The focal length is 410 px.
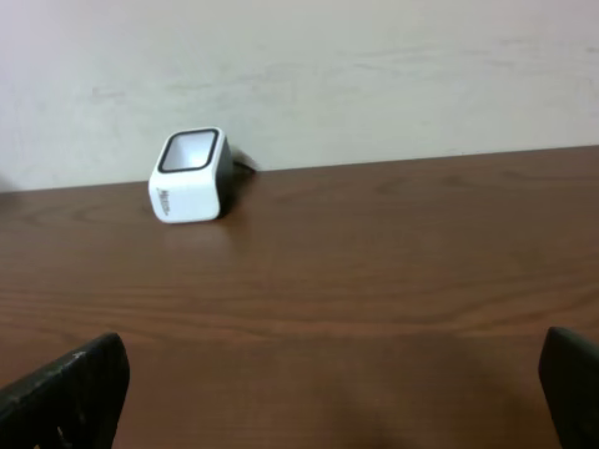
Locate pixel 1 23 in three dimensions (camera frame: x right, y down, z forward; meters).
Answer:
(-0.399, -0.272, 0.570)

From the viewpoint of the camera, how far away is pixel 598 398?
0.069 metres

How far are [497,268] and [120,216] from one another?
0.475 metres

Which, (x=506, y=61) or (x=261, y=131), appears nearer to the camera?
(x=506, y=61)

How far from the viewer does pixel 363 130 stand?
55.9 centimetres

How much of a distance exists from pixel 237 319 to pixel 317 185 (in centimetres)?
24.9

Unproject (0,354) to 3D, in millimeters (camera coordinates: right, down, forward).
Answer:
(-259, 113, 369)

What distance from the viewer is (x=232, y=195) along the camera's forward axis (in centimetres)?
56.5

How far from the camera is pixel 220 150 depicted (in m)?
0.514

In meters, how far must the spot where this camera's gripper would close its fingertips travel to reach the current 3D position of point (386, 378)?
0.199

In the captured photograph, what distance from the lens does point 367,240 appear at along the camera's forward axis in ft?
1.367

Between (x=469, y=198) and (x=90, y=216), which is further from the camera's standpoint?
(x=90, y=216)

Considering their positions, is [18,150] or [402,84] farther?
[18,150]

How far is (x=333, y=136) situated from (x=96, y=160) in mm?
378

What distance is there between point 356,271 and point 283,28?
0.327m

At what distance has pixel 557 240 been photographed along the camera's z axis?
361mm

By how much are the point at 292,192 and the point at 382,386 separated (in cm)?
31.5

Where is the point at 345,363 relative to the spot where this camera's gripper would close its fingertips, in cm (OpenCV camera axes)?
(2.7, 6.6, 19.5)

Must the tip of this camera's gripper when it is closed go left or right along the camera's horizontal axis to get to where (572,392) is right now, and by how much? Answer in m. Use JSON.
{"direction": "right", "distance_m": 0.048}

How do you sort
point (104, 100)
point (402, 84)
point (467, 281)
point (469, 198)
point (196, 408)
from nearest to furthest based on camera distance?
point (196, 408), point (467, 281), point (469, 198), point (402, 84), point (104, 100)

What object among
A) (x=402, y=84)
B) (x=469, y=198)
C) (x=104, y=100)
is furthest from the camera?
(x=104, y=100)

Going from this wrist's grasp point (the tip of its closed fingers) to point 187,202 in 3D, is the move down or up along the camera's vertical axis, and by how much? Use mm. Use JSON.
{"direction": "up", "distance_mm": 61}

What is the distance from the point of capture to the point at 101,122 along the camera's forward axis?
0.623m

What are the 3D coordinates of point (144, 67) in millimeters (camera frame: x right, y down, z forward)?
(-212, -215, 568)

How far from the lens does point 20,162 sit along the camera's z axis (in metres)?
0.686

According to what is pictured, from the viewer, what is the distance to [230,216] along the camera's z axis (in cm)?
51.2

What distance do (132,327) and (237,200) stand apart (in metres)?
0.228
